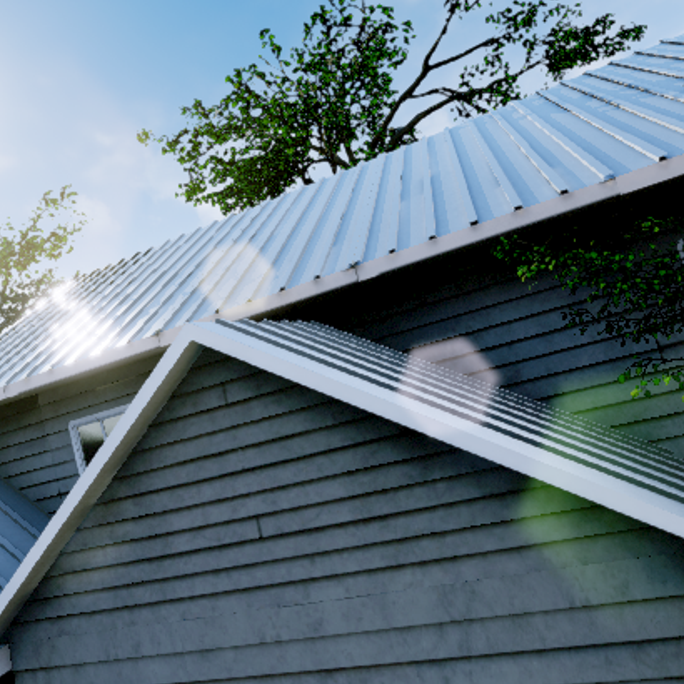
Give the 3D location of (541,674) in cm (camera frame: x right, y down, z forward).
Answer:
(136, 228, 379)

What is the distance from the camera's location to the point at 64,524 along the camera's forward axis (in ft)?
15.3

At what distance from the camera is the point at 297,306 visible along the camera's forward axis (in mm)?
7187

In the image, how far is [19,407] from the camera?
9.00 m

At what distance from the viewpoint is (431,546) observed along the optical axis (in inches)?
158

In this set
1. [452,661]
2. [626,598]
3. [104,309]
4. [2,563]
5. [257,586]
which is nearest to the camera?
[626,598]

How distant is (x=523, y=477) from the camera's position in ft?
12.5

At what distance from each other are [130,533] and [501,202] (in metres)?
5.35

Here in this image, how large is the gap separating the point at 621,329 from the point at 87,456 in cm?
797

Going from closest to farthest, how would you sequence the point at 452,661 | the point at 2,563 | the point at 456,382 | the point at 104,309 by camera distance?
the point at 452,661 < the point at 456,382 < the point at 2,563 < the point at 104,309

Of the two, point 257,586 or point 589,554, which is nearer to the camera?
point 589,554

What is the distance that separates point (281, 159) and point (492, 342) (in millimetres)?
22907

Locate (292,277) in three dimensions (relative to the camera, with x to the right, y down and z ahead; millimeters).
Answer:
(-675, -880, 7149)

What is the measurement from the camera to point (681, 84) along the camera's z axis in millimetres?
7595

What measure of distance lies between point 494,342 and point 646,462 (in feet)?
8.08

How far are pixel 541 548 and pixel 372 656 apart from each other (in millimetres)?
1537

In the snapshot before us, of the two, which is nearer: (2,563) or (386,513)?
(386,513)

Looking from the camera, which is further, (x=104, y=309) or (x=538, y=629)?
(x=104, y=309)

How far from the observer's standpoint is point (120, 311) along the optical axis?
9.19m

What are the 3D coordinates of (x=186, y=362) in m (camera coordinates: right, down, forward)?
(-1.31, 0.17, 4.43)

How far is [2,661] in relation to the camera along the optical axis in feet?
16.9

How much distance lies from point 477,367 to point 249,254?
4.51 m

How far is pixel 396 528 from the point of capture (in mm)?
4082
